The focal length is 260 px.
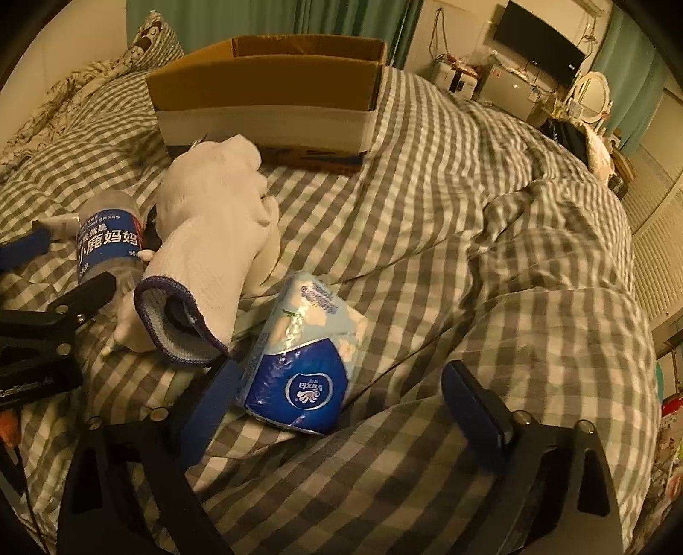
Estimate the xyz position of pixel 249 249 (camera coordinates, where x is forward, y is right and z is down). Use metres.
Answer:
(0.124, -0.046, -0.018)

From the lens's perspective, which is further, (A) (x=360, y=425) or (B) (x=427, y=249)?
(B) (x=427, y=249)

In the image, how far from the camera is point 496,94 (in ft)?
3.811

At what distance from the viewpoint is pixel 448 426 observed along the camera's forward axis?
87 millimetres

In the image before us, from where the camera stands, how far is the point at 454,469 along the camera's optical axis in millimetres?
70

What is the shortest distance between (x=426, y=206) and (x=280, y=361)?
0.635 ft

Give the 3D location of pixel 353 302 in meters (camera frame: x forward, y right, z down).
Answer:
(0.175, 0.008, 0.010)

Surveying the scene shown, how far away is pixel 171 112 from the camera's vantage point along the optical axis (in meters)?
0.166

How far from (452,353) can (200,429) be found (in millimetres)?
124

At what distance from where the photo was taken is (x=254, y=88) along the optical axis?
15.3 cm

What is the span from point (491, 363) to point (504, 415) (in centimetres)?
4.9

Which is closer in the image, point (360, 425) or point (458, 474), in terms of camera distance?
point (458, 474)

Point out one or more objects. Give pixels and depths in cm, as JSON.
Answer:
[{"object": "tissue pack", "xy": [303, 363], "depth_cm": 11.4}]

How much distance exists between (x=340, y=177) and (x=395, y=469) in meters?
0.230

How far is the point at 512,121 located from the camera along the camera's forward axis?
0.442 m

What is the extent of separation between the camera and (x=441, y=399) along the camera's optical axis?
10.3cm

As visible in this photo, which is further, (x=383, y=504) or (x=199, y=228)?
(x=199, y=228)

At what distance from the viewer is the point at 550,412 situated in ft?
0.236
